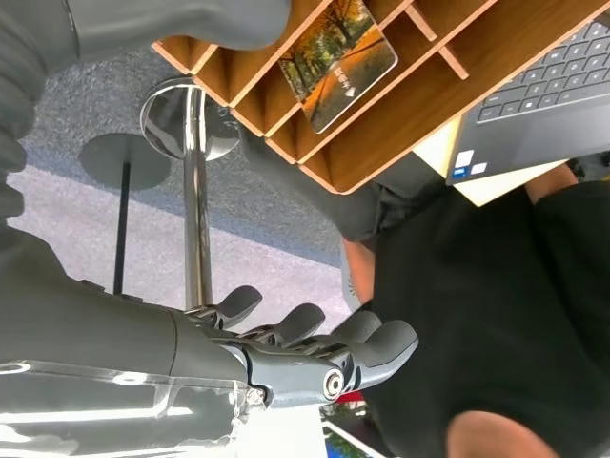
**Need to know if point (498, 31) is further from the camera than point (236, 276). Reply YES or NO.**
NO.

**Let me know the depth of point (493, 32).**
17.3 centimeters.

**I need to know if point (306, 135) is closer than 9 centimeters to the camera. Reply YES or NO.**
NO.

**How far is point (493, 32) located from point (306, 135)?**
9.2 centimeters.

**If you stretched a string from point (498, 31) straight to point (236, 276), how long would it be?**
183.0 centimeters.

